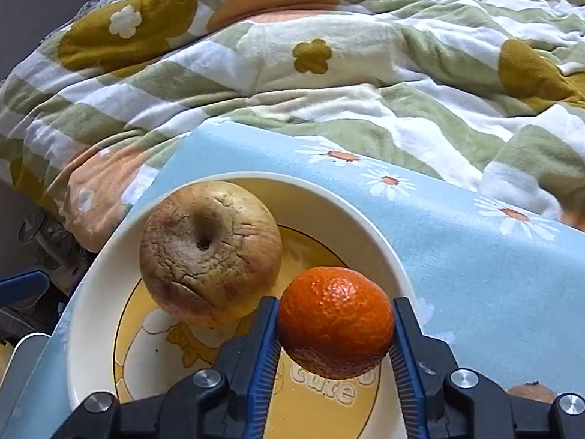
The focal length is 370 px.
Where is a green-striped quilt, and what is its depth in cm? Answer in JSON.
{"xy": [445, 54], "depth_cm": 51.6}
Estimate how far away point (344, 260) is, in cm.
19.6
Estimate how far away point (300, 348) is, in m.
0.102
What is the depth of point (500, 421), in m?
0.062
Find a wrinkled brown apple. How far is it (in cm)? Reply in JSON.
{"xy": [212, 238], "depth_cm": 16.1}
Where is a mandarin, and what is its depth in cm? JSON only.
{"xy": [335, 316], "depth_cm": 9.7}
